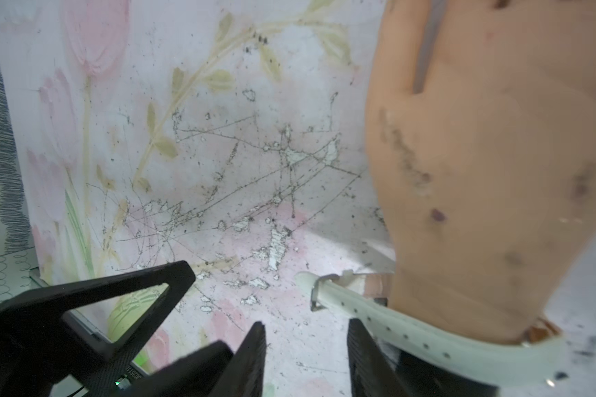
The lateral shift required before the jaws line up with the slim white strap near (493,364) is 7 cm to the right.
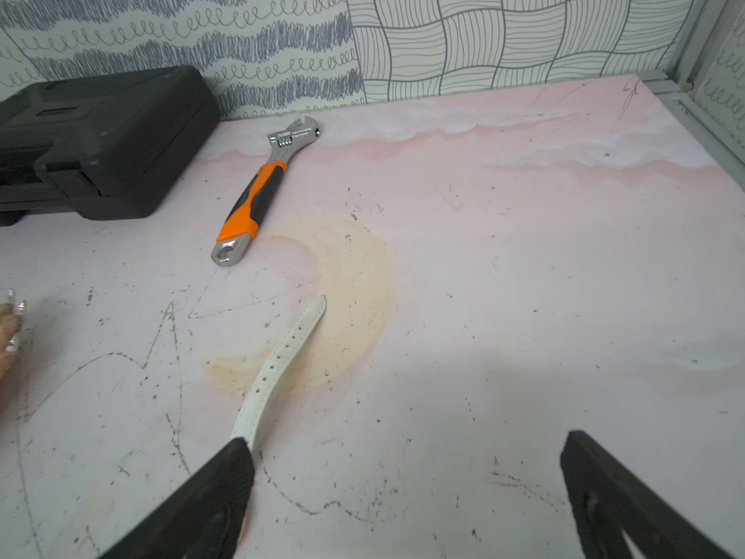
The lateral shift required before the jaws line up with the slim white strap near (287,349) is 7 cm to the left.
